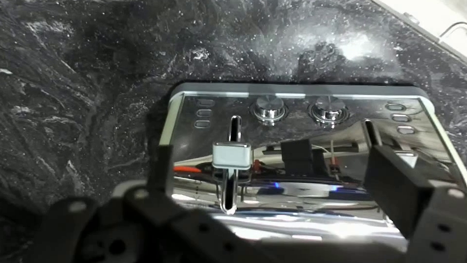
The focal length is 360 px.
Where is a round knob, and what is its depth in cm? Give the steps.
Pixel: (269, 108)
Edges: (255, 101), (284, 116)
Apparent span = √((284 − 255)² + (116 − 101)²) = 33 px
Real span ≈ 3.2 cm
Distance from the camera = focal length × real span ÷ apparent span = 360 × 3.2 ÷ 33 = 34.9 cm
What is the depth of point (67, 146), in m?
0.499
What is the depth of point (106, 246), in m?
0.111
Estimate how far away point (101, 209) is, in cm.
11.4
